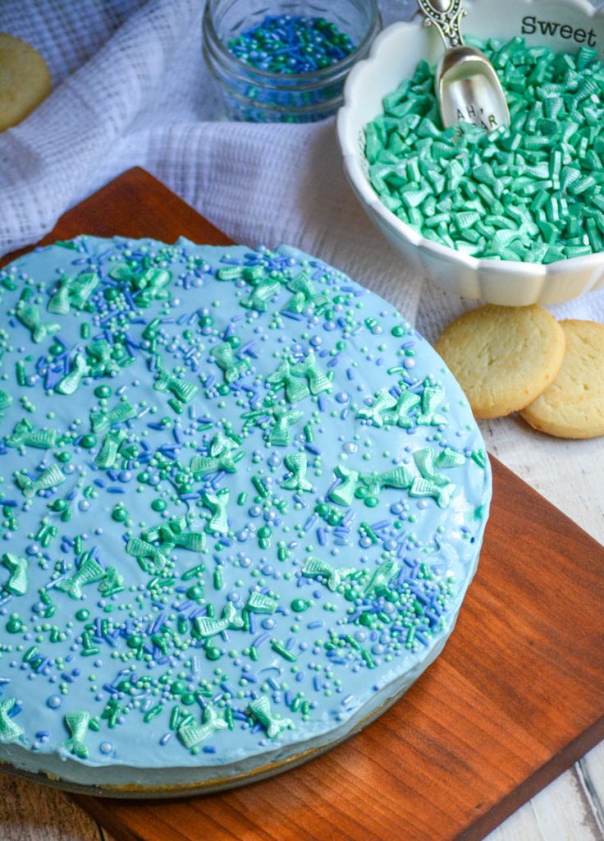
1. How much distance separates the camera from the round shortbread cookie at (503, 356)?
Approximately 705 mm
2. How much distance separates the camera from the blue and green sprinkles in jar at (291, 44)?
Approximately 803 mm
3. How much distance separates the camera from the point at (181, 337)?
Approximately 675 mm
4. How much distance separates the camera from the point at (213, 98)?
Approximately 824 mm
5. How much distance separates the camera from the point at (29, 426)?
Approximately 655 mm
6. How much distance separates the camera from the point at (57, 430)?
Approximately 655 mm
